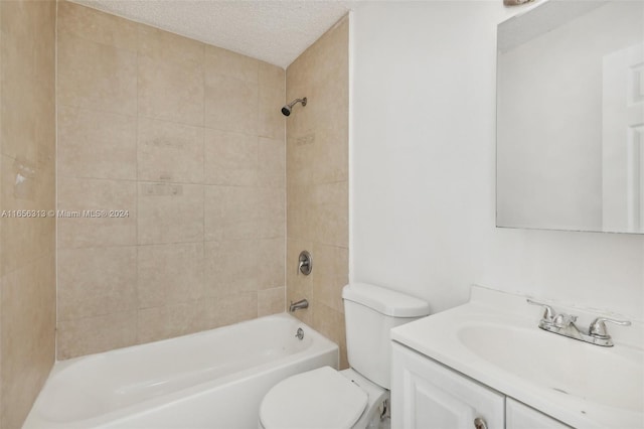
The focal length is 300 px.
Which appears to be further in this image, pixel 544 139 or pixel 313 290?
pixel 313 290

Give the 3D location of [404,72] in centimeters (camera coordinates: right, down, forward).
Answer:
(38, -66, 138)

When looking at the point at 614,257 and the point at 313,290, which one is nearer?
the point at 614,257

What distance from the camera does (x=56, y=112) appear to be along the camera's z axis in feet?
5.18

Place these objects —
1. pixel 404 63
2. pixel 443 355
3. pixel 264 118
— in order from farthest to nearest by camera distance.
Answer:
pixel 264 118
pixel 404 63
pixel 443 355

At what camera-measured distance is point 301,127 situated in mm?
2113

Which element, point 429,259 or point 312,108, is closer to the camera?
point 429,259

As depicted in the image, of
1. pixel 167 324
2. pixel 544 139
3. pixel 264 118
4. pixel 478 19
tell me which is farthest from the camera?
pixel 264 118

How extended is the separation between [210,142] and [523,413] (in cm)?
204

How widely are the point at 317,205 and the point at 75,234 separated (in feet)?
4.50

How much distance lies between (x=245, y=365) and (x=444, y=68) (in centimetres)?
210

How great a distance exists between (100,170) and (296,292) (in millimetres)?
1444

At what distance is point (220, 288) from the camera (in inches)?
81.2

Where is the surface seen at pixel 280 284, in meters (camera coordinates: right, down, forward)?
(-0.33, 0.55, 2.32)

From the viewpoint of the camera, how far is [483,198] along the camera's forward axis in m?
1.08

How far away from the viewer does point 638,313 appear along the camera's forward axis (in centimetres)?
76

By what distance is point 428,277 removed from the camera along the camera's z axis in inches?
49.9

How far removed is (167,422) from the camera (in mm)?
1224

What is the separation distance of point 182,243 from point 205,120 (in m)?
0.83

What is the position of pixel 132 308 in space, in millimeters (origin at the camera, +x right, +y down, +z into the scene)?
(-1141, 566, 1779)

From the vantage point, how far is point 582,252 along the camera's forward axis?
856 mm

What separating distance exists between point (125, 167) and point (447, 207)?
1.78 metres

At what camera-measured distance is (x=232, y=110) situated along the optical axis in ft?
6.88
